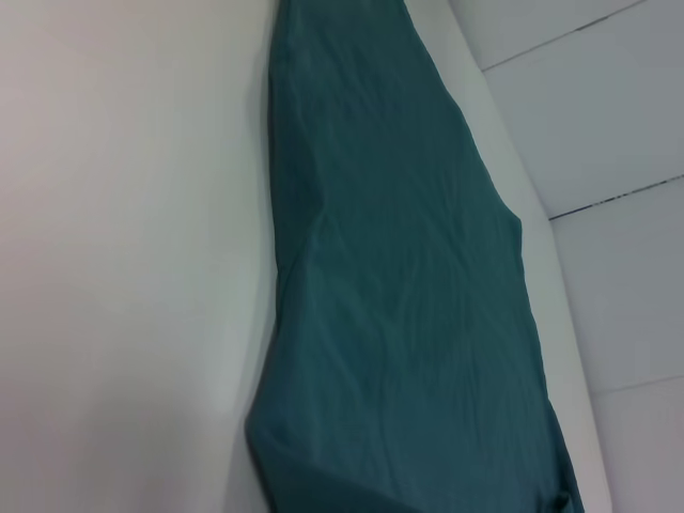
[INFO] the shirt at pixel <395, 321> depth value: 36.6 cm
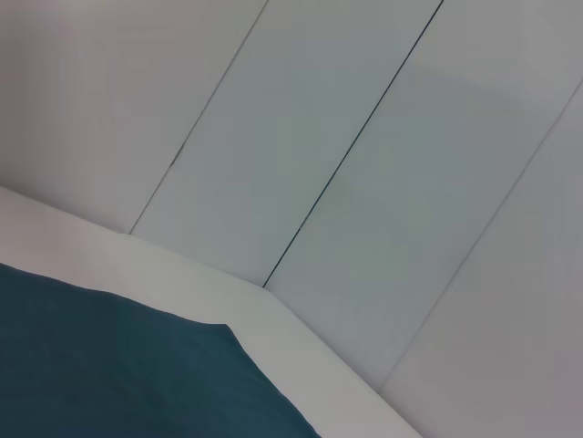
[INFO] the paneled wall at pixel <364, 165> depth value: 121.0 cm
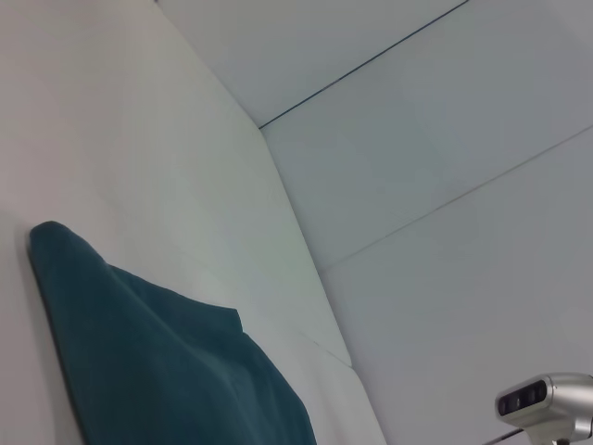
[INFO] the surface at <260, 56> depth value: 108.2 cm
